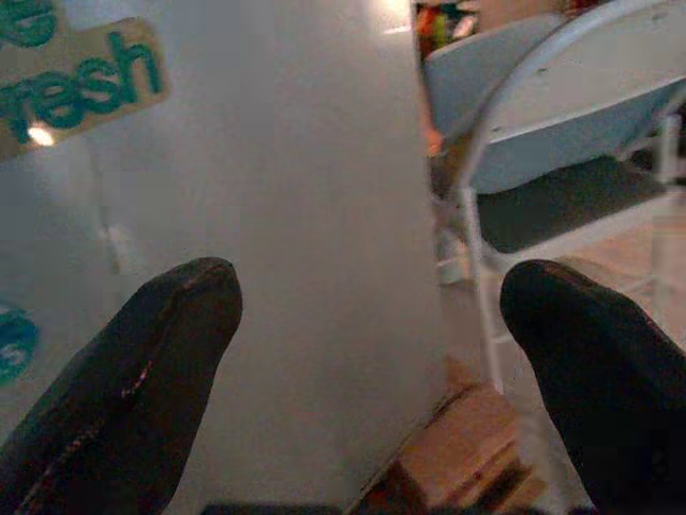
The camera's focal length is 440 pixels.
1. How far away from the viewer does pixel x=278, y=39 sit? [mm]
289
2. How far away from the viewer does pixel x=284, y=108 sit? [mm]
312
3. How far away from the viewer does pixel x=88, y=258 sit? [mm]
253
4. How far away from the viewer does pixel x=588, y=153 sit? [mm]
840
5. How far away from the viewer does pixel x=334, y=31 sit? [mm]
319
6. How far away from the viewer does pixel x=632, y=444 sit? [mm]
64
